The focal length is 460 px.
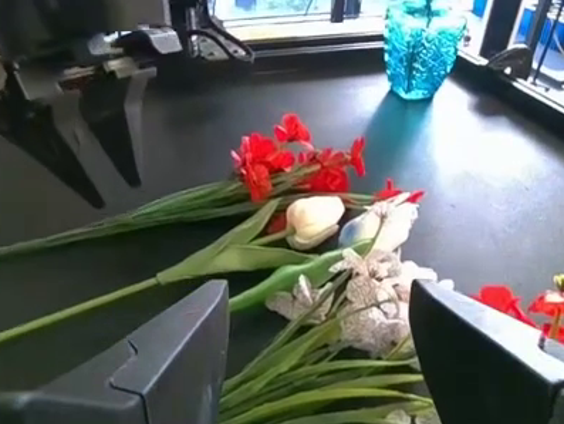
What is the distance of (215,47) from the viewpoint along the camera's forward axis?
588mm

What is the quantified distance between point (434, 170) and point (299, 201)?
0.523ft

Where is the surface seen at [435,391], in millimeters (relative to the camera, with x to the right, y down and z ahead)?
(31, 36, 92)

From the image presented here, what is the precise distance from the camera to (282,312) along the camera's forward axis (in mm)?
271

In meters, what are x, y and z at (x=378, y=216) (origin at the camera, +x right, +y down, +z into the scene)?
(0.056, 0.003, 0.267)

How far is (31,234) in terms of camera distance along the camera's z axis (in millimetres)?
332

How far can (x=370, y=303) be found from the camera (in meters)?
0.216

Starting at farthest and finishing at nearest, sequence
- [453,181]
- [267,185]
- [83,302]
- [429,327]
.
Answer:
[453,181] → [267,185] → [83,302] → [429,327]

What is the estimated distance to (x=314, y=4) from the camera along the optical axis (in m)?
3.399

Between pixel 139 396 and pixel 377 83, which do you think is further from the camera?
pixel 377 83

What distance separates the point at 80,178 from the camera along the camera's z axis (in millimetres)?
267

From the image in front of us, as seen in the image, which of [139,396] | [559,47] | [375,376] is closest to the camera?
[139,396]

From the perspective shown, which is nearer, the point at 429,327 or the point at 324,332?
the point at 429,327

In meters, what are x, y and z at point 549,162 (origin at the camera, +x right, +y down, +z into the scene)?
(0.251, -0.046, 0.430)

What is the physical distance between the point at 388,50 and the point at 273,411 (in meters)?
0.439

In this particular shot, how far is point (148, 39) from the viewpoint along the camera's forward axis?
11.90 inches

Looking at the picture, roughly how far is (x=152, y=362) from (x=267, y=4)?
11.876 feet

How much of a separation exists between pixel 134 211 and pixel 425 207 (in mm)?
229

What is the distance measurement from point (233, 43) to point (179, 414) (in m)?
0.587

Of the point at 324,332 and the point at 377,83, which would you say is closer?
the point at 324,332

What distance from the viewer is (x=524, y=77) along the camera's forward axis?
0.584 metres

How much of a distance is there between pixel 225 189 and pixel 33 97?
0.147 metres

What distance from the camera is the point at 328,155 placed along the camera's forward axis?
35.8cm
